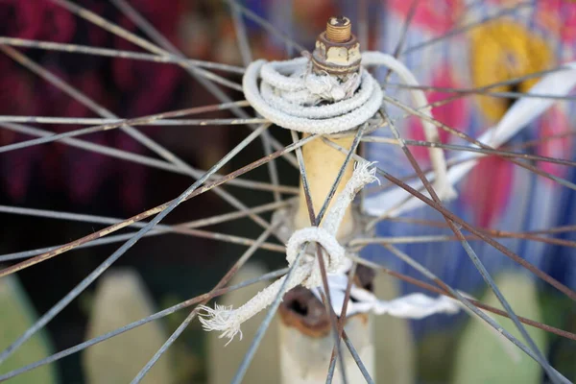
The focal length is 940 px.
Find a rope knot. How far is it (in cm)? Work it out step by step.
Location: (303, 267)
Edge pixels: (221, 336), (376, 179)
Span in pixels = √((376 - 221)² + (336 - 179)²) = 221 px
Physical span ≈ 7.8 cm
Distance from the camera = focal length × physical span / span in pixels = 940 × 7.8 / 221 = 33.2 cm
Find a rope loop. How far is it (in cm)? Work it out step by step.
Location: (310, 96)
Edge pixels: (242, 85), (378, 108)
Span in pixels = √((378 - 242)² + (108 - 85)²) = 138 px
Physical span ≈ 5.2 cm
Distance from the camera = focal length × physical span / span in pixels = 940 × 5.2 / 138 = 35.4 cm
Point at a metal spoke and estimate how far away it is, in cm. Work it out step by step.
Location: (469, 228)
Edge pixels: (324, 138), (575, 296)
Span in pixels = √((575 - 324)² + (296 - 138)²) = 297 px
Physical span ≈ 10.4 cm
Distance from the camera = focal length × physical span / span in pixels = 940 × 10.4 / 297 = 32.9 cm
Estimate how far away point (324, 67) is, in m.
0.353
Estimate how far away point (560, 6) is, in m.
0.526
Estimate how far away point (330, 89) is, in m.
0.351
